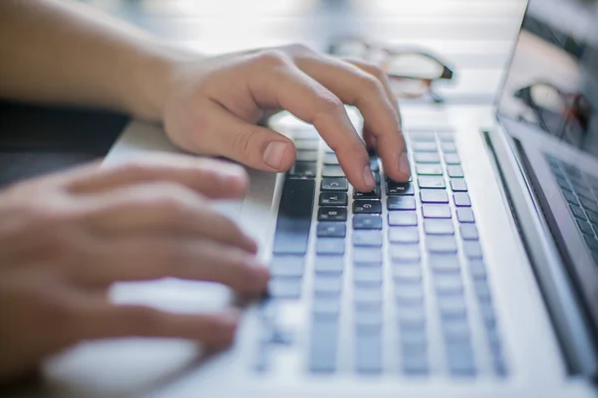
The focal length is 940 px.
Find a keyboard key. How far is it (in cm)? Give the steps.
Location: (294, 217)
Edges: (288, 253), (301, 180)
Apparent span = √((301 − 288)² + (253 − 180)²) = 74 px
True span ≈ 6.0 cm
Distance = focal length × true span ÷ apparent span = 940 × 6.0 ÷ 74 = 76.2 cm
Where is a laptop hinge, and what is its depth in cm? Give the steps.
Location: (544, 260)
Edges: (494, 132), (594, 379)
Apparent span = √((594 − 494)² + (379 − 132)²) = 266 px
True span ≈ 20.2 cm
Distance = focal length × true span ÷ apparent span = 940 × 20.2 ÷ 266 = 71.4 cm
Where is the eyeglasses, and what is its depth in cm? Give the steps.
Location: (399, 67)
Edges: (333, 41), (449, 80)
Apparent span = √((449 − 333)² + (80 − 41)²) = 122 px
True span ≈ 13.3 cm
Distance = focal length × true span ÷ apparent span = 940 × 13.3 ÷ 122 = 102.5 cm
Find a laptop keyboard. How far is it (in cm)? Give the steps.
Location: (387, 266)
Edges: (294, 137), (467, 376)
Apparent span = √((467 − 294)² + (376 − 137)²) = 295 px
True span ≈ 22.1 cm
Distance = focal length × true span ÷ apparent span = 940 × 22.1 ÷ 295 = 70.4 cm
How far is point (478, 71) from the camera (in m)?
1.026
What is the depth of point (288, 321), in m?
0.657
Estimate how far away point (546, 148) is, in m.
0.814
